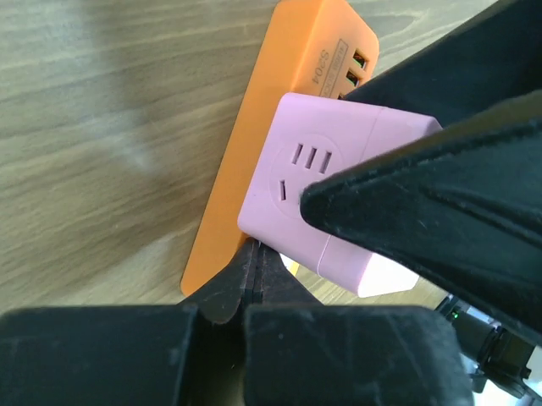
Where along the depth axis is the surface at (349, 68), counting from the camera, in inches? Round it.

6

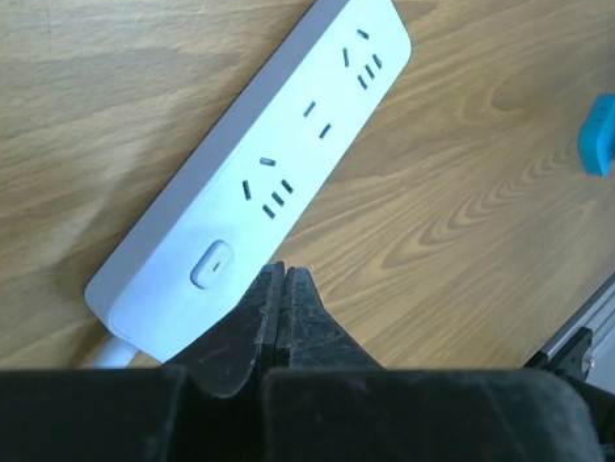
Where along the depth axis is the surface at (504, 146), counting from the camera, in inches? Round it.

14

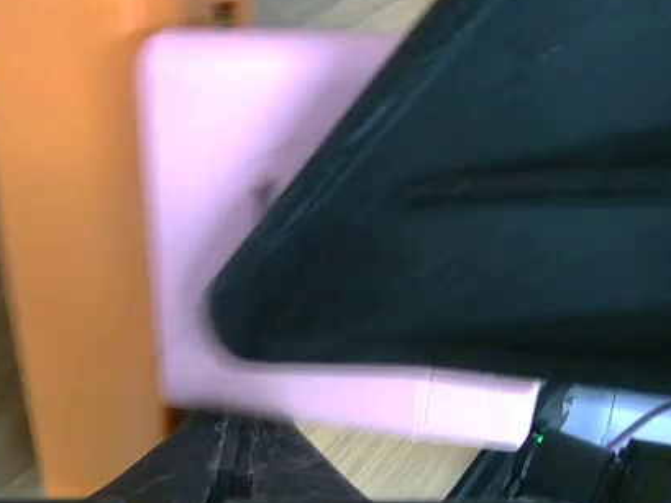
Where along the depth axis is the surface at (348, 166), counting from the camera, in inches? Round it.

3

